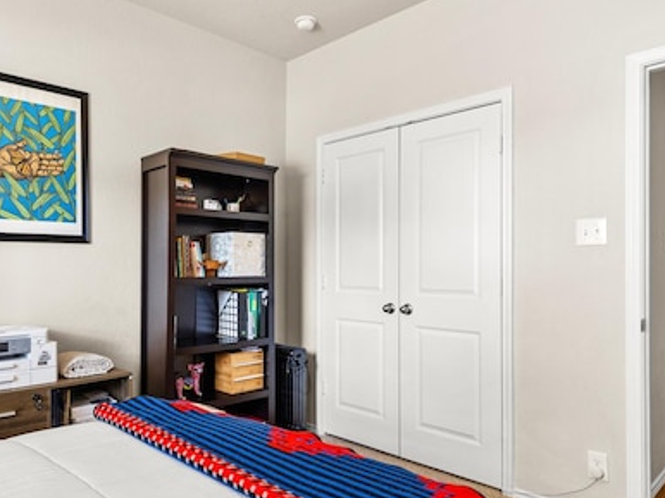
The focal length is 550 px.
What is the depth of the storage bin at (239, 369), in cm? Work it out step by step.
Edge pixels: (214, 371), (264, 371)
Actual size ~ 30.8 cm
Apparent size = 264 - 214 = 50 px
Distance from the camera = focal length * actual size / apparent size = 550 * 30.8 / 50 = 338.8 cm
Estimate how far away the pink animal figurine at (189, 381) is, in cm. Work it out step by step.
Edge pixels: (189, 362), (189, 399)
Actual size ~ 22.2 cm
Apparent size = 399 - 362 = 37 px
Distance from the camera = focal length * actual size / apparent size = 550 * 22.2 / 37 = 330.0 cm
